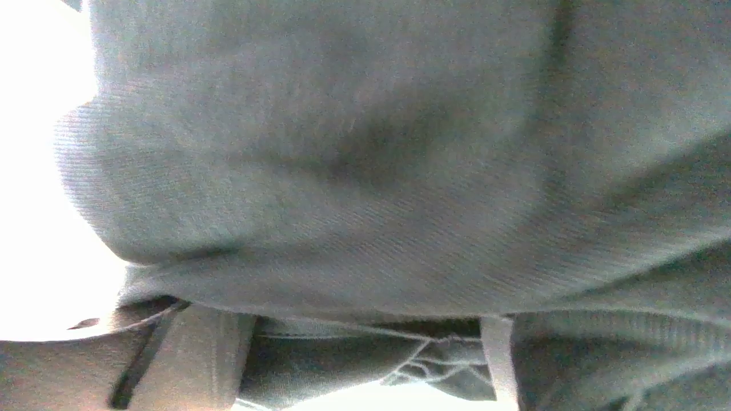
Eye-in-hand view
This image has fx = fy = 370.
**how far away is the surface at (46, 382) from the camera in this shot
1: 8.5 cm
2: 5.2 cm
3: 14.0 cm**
2: 5.2 cm

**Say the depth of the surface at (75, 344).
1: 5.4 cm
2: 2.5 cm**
1: 5.4 cm

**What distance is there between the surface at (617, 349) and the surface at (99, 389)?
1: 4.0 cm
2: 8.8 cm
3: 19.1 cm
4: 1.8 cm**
2: 8.8 cm

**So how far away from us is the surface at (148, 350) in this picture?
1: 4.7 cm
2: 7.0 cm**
2: 7.0 cm

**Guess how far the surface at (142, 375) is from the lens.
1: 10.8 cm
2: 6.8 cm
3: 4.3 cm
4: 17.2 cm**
2: 6.8 cm

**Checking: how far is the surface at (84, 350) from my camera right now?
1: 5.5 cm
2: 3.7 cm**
1: 5.5 cm

